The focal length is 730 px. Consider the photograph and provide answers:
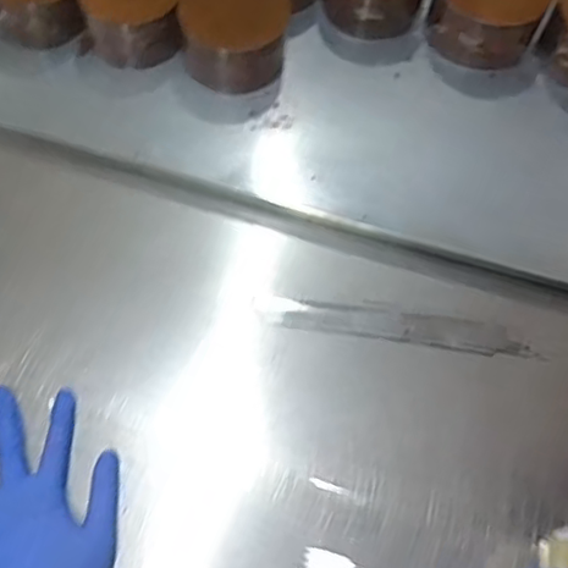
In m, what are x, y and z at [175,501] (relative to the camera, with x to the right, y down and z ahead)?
(-0.078, 0.155, 0.515)

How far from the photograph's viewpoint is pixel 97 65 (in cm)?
65.5

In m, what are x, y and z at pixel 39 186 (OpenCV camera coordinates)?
(-0.209, -0.084, 0.602)

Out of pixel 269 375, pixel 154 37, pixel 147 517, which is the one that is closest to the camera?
pixel 147 517

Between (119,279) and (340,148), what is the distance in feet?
0.73

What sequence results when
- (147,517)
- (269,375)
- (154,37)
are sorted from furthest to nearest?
(154,37) > (269,375) > (147,517)

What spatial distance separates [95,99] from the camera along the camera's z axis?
0.63 meters

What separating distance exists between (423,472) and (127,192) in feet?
1.05

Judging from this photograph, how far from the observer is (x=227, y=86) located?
2.131 feet

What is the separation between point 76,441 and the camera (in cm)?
52.4

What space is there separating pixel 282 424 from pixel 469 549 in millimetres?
152

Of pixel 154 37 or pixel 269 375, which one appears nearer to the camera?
pixel 269 375

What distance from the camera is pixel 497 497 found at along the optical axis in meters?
0.53

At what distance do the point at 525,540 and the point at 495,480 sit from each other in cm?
4.3

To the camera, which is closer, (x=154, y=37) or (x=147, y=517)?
(x=147, y=517)

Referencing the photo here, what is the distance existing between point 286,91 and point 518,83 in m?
0.21

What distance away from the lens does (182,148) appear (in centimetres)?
61.4

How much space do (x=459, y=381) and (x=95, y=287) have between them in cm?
29.5

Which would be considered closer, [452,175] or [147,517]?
[147,517]

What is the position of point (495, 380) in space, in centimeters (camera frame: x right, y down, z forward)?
(15.6, 7.2, 56.6)

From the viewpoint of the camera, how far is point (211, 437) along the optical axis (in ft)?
1.76

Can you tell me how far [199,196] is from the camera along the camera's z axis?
600 mm

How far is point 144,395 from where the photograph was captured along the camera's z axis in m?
0.56
